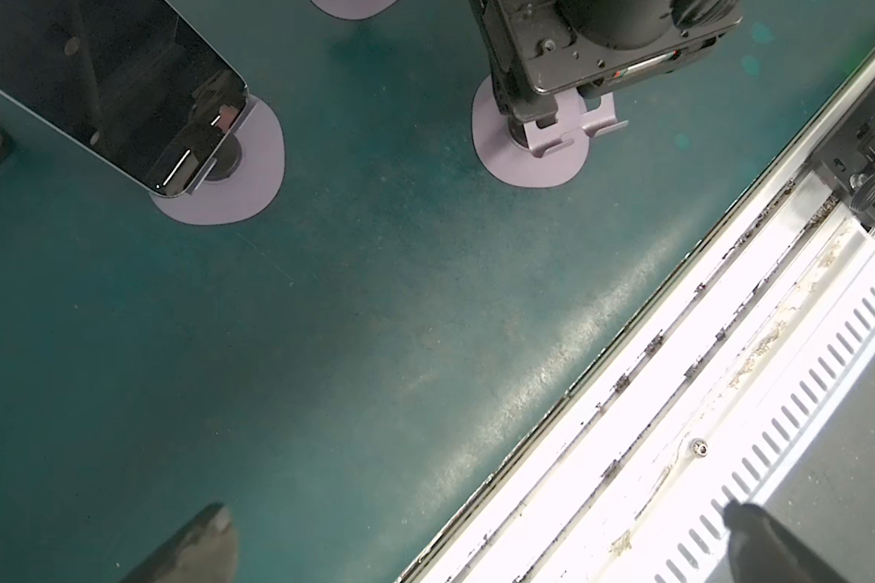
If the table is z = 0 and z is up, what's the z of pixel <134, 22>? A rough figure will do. 10 centimetres
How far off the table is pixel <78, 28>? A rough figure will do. 12 centimetres
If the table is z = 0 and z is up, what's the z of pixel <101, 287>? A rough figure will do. 0 centimetres
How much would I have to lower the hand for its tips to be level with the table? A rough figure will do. 22 centimetres
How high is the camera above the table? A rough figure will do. 32 centimetres
